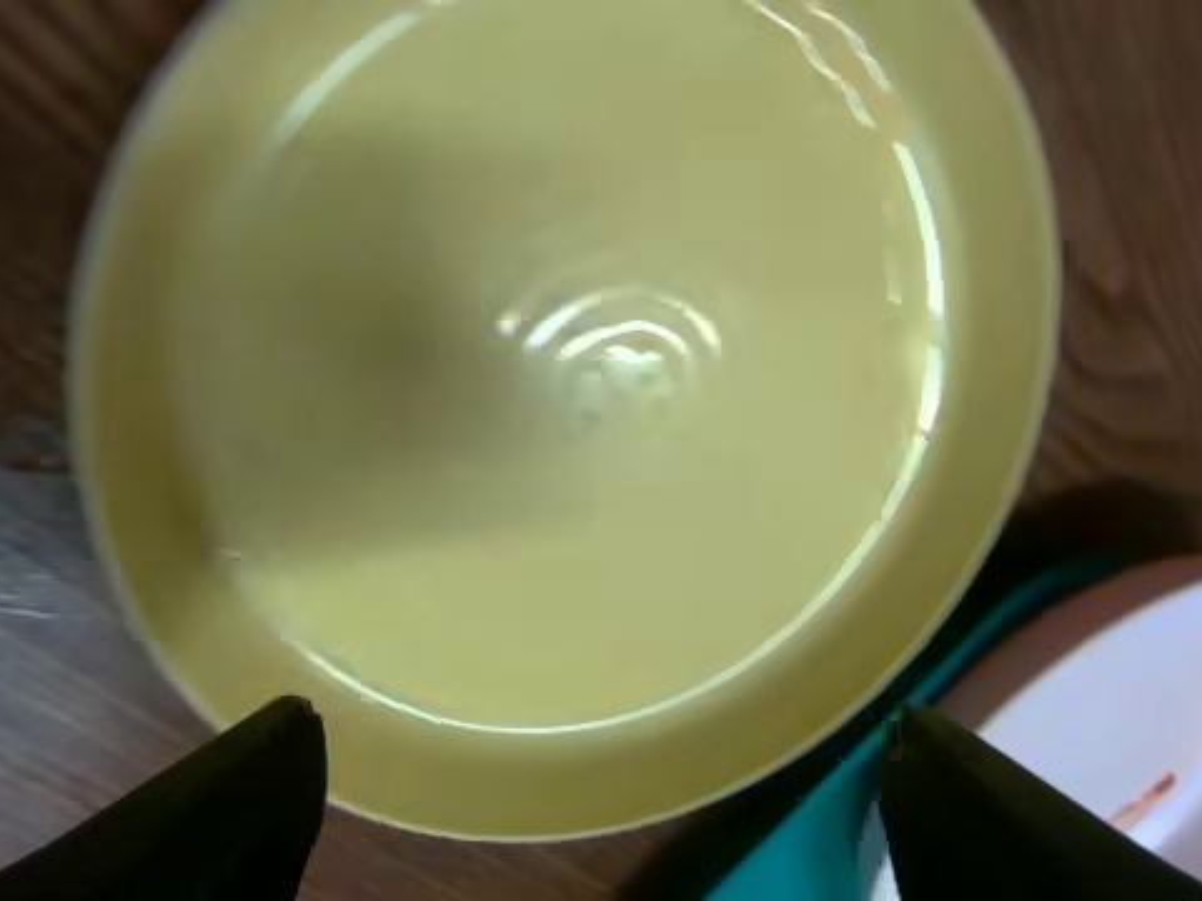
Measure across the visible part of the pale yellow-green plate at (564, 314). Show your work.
Actual size ~ 19.0 cm
Opposite edges: (73, 420), (1037, 420)
Apparent size = 1037 - 73 = 964 px
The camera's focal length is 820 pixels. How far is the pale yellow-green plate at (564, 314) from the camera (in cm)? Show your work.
Distance from the camera = focal length * actual size / apparent size = 820 * 19.0 / 964 = 16.2 cm
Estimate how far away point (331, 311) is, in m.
0.14
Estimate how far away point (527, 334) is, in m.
0.16
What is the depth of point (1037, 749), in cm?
26.9
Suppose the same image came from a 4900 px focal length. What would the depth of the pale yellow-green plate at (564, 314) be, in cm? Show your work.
Distance from the camera = focal length * actual size / apparent size = 4900 * 19.0 / 964 = 96.6 cm
